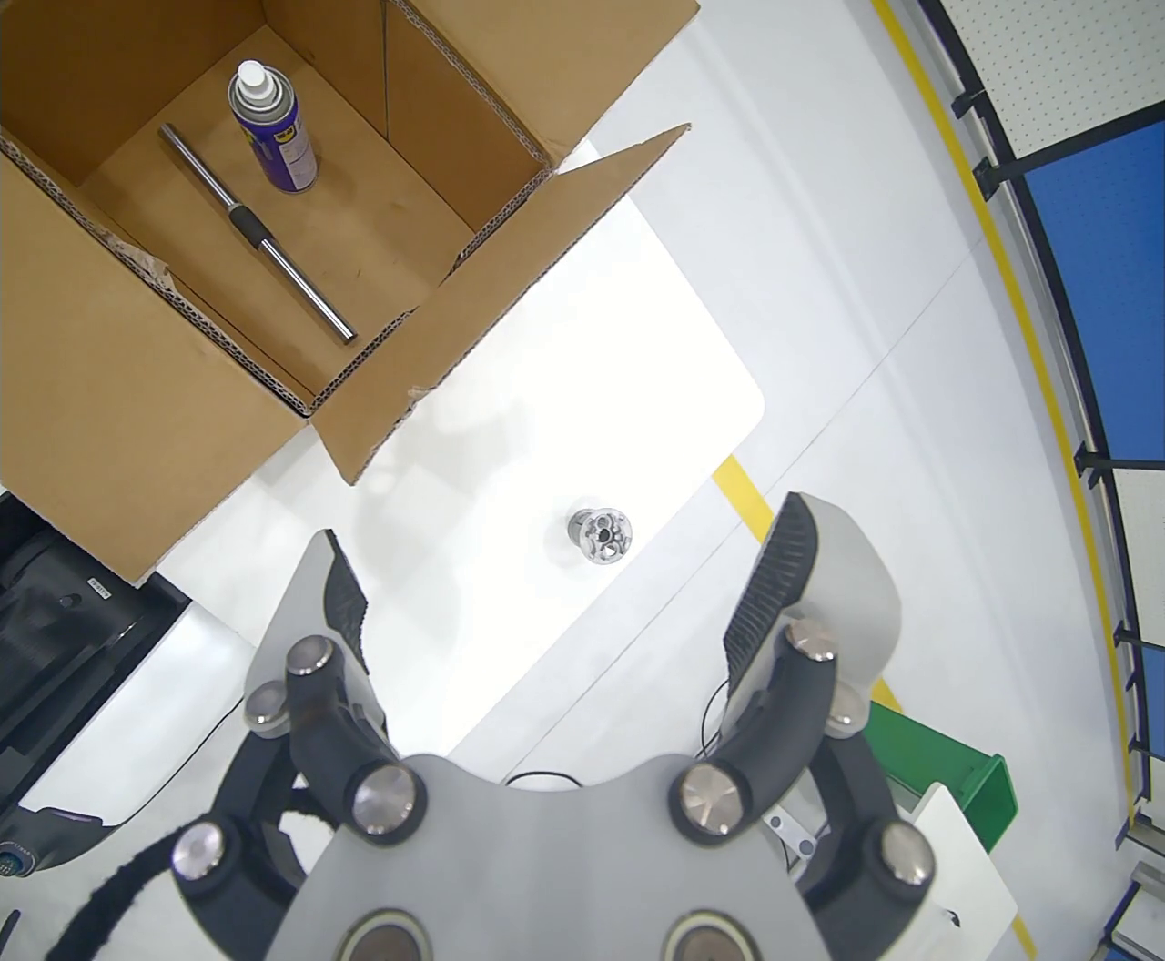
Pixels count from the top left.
Operator: How long would the can be if I held it up to a ruler? Reply in plain English.
Robot: I make the can about 10.5 centimetres.
